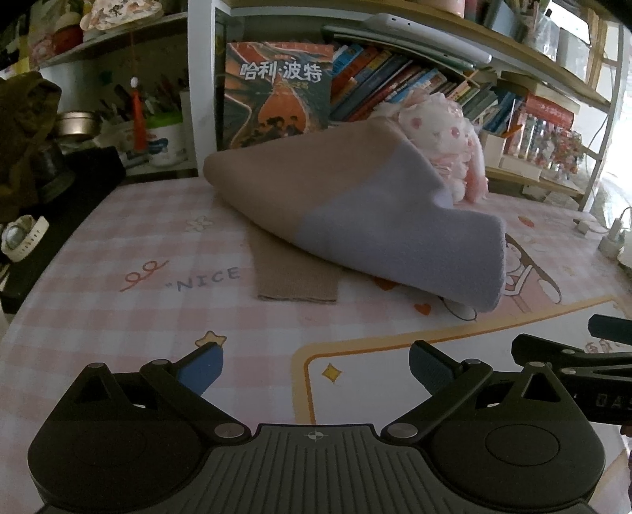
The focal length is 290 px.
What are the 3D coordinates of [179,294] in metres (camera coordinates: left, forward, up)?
(0.132, 0.262, -0.021)

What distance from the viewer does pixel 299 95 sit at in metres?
0.386

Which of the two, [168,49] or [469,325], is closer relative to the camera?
[469,325]

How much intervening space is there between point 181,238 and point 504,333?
1.225 feet

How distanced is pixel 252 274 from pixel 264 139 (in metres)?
0.242

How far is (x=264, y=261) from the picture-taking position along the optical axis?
11.86 inches

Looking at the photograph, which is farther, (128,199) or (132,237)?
(128,199)

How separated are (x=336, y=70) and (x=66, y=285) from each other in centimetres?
53.7

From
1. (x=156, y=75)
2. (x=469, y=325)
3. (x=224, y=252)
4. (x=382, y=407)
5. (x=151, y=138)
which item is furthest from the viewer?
(x=156, y=75)

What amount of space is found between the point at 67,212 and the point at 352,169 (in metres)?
0.419

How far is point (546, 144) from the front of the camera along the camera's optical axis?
1.653ft

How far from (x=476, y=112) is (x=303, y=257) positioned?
1.717 ft

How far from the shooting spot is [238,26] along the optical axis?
49.6 centimetres

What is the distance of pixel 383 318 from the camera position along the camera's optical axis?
256mm

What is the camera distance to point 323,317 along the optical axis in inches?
10.01

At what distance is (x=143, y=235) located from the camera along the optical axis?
332 mm

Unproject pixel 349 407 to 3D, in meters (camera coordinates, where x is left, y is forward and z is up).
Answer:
(-0.023, 0.191, -0.094)

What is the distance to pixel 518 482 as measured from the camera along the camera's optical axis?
0.116 ft

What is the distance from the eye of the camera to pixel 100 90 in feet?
1.725

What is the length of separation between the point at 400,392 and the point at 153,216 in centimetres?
37.6

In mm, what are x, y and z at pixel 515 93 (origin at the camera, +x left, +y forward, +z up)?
(-456, 470, 411)

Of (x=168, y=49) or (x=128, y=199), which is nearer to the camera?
(x=128, y=199)

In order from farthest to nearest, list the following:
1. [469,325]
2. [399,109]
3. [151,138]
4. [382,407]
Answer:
[151,138] → [399,109] → [469,325] → [382,407]
